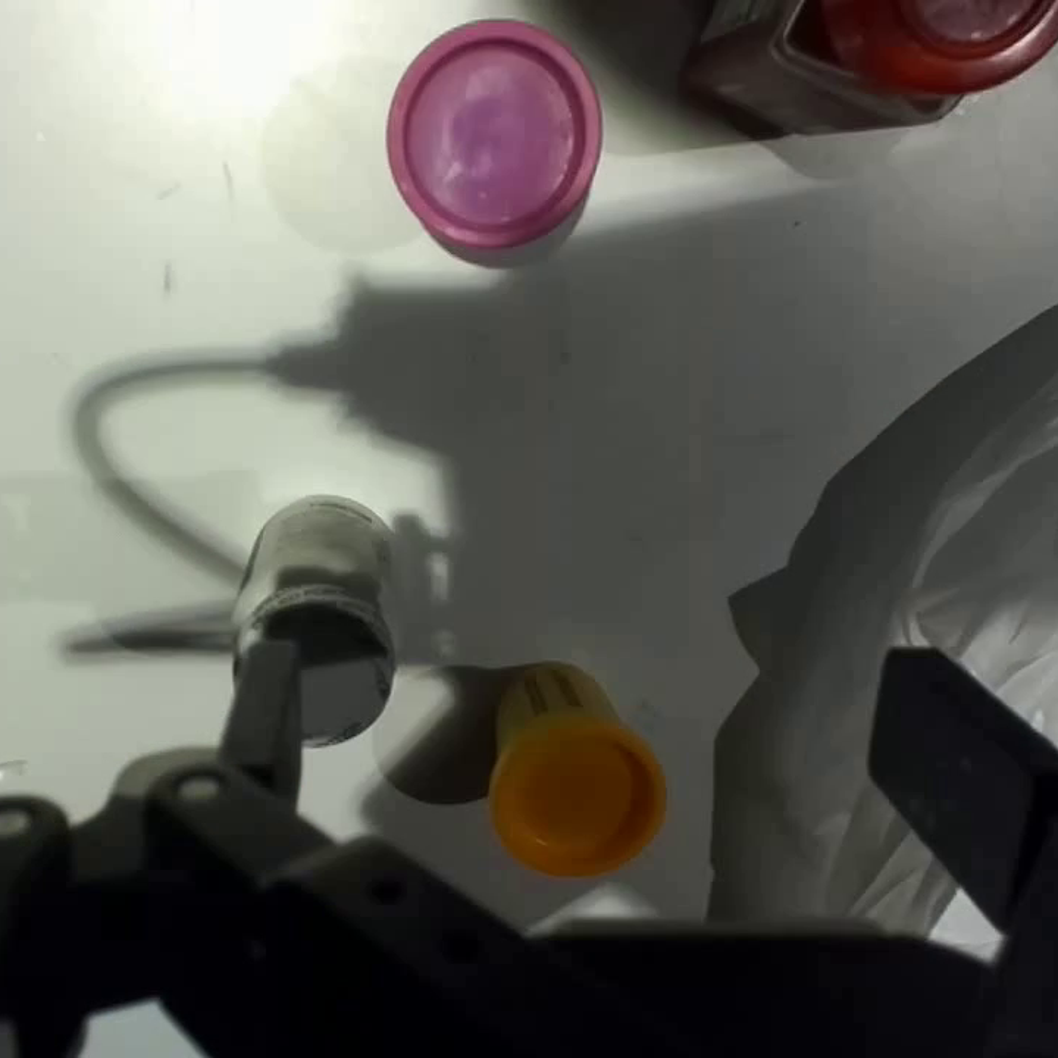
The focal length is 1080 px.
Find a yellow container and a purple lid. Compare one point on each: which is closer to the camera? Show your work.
Yellow container: pixel (576, 788), depth ~ 31.3 cm
Purple lid: pixel (497, 100), depth ~ 24.8 cm
Comparison: 24.8 < 31.3
Closer: purple lid
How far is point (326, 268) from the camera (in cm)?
31.6
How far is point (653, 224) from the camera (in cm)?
31.2
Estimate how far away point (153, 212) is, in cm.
31.1
